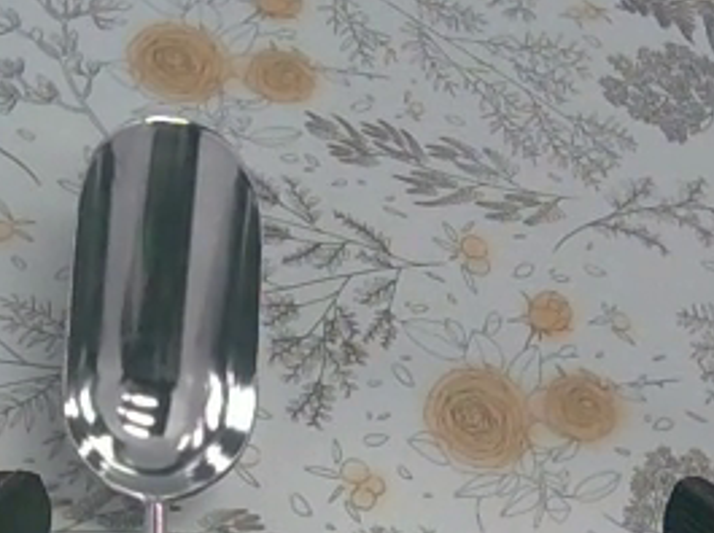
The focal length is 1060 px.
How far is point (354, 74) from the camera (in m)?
0.433
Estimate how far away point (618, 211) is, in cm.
43.5
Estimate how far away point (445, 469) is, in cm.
36.6
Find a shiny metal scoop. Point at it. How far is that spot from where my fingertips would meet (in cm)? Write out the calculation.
Where the fingertips would meet: pixel (349, 501), depth ~ 14.9 cm
Shiny metal scoop: pixel (163, 324), depth ~ 30.5 cm
Forward = object depth - fingertip depth = 30.5 - 14.9 = 15.6 cm
Right of the fingertips ~ -5.5 cm
Down from the fingertips ~ -3.2 cm
Distance = sqrt(forward**2 + right**2 + down**2) = sqrt(15.6**2 + (-5.5)**2 + (-3.2)**2) = 16.8 cm
